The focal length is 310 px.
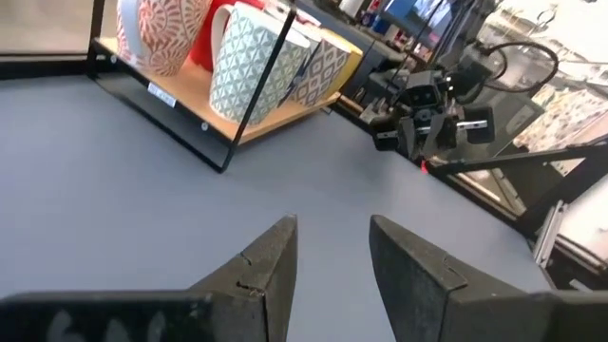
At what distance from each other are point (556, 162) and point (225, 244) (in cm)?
71.2

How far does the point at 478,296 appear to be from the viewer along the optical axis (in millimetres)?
54

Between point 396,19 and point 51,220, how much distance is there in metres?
1.075

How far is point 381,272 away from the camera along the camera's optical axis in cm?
9.3

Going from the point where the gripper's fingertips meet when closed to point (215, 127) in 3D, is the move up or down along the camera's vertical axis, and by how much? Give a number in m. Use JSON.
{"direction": "up", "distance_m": 0.066}

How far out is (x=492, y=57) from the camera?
0.479 meters

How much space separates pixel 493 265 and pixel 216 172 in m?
0.458

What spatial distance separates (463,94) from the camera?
493 millimetres

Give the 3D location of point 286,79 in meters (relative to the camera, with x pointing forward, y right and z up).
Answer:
(0.318, -0.021, 0.098)

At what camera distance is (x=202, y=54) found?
399 mm

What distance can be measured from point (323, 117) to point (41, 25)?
249.5 centimetres

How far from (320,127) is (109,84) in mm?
347

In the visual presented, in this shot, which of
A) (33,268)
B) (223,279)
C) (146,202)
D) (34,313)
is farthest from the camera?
(146,202)

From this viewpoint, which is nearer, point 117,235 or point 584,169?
point 117,235

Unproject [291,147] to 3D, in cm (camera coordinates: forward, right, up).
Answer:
(46.5, -2.3, 3.9)

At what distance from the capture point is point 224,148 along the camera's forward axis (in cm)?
35.6

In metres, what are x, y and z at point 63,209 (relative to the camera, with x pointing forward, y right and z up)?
(0.218, -0.175, -0.026)

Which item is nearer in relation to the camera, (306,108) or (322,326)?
(322,326)

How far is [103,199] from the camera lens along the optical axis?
0.240 meters

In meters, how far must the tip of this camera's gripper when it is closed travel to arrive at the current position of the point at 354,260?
0.239

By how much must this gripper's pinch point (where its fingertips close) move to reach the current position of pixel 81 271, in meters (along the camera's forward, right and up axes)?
(0.084, -0.153, -0.043)

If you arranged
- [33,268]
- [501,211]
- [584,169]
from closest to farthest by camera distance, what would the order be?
[33,268] → [584,169] → [501,211]

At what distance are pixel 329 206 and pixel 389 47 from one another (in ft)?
3.665

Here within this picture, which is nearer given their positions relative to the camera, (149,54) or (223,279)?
(223,279)

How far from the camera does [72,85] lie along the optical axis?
1.075ft

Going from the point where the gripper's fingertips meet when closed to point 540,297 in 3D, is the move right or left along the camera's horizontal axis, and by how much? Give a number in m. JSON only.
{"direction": "right", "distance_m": 0.019}

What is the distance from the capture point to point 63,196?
22.6 centimetres
